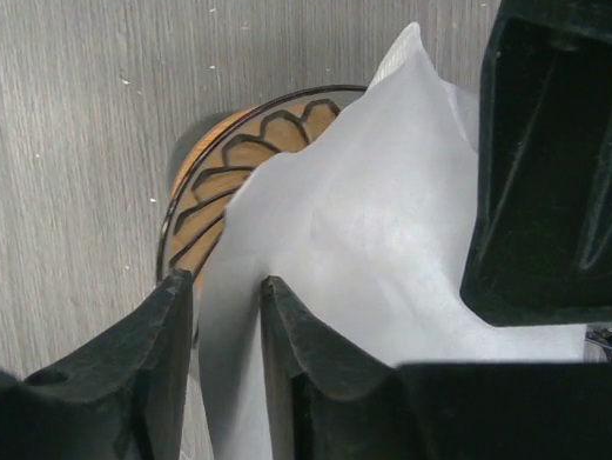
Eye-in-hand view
estimated 3D distance, the point at (52, 352) to the point at (9, 194): 11.3 cm
the point at (262, 98) range from camera: 33.8 cm
true distance the point at (78, 431) to the point at (365, 438): 2.6 cm
lens-to-point at (365, 438) distance: 4.6 cm
viewer distance to the point at (52, 352): 33.3 cm
range to the point at (78, 431): 4.5 cm
